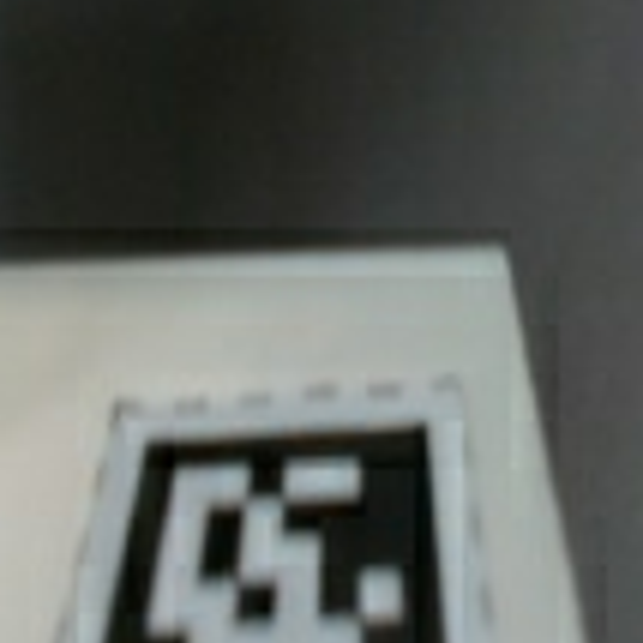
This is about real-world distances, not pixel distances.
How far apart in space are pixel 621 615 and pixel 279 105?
0.071 metres

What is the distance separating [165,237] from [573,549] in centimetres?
6.7

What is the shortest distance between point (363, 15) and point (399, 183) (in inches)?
0.57

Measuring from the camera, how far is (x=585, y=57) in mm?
129

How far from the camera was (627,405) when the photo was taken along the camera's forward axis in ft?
0.462

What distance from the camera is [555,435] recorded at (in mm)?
141

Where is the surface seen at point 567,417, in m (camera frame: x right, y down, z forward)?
(0.037, 0.008, 0.141)

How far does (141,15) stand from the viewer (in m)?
0.126

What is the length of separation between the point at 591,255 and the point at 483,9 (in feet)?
0.087

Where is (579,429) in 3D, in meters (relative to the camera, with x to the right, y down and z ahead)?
(0.039, 0.009, 0.141)

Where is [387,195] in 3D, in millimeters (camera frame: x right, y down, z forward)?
(9, -10, 132)

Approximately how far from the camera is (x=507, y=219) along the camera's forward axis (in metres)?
0.134

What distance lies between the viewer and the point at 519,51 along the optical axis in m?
0.129

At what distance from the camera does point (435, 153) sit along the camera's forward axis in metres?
0.131

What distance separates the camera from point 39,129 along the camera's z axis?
12.9 centimetres

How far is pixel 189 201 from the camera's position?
0.131 metres

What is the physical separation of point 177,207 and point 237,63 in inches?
0.56
